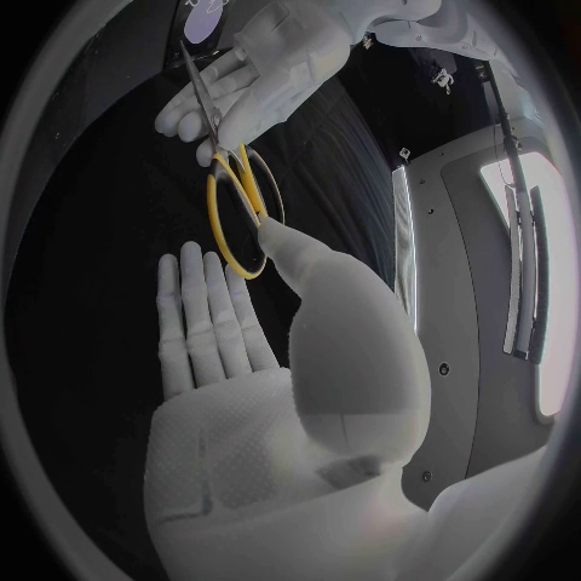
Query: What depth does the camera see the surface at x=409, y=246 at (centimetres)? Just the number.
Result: 141.6
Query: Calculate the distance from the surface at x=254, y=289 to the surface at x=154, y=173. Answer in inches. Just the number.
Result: 17.7
